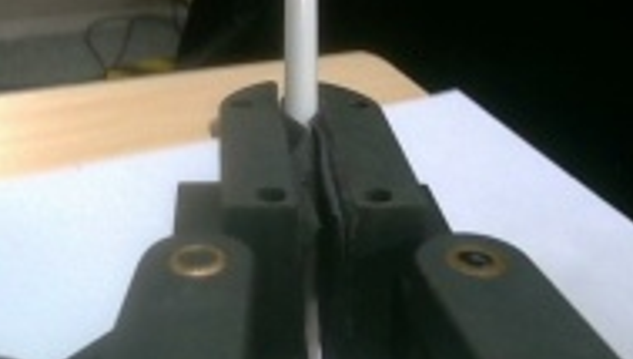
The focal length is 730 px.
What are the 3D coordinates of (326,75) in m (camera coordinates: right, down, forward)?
(0.008, -0.097, 0.673)

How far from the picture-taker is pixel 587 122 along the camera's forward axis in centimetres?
121.6

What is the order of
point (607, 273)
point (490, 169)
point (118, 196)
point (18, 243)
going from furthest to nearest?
point (490, 169) > point (607, 273) > point (118, 196) > point (18, 243)

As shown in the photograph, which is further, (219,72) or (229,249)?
(219,72)

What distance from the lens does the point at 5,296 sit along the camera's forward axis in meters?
0.33

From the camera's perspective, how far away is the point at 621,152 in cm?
118.6

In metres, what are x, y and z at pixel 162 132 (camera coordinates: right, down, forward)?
(-0.111, -0.034, 0.511)

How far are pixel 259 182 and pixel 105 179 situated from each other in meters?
0.36

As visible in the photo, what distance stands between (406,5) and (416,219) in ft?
4.57

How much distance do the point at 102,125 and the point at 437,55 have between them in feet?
3.26

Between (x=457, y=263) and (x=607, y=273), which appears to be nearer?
(x=457, y=263)

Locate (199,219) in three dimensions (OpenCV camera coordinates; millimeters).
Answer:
(-13, 4, 81)

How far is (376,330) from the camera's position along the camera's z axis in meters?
0.08

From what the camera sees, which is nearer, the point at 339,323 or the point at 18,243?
the point at 339,323

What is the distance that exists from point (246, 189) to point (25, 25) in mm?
1905

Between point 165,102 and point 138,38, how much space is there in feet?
4.91

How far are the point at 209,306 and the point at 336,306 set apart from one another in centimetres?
2.2

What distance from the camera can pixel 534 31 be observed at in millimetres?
1250

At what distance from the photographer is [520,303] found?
0.222 feet

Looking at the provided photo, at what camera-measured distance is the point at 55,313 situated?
0.33 metres

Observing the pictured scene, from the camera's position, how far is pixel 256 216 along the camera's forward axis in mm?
76

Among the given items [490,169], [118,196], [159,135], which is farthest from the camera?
[490,169]

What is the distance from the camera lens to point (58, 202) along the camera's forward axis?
0.39 meters
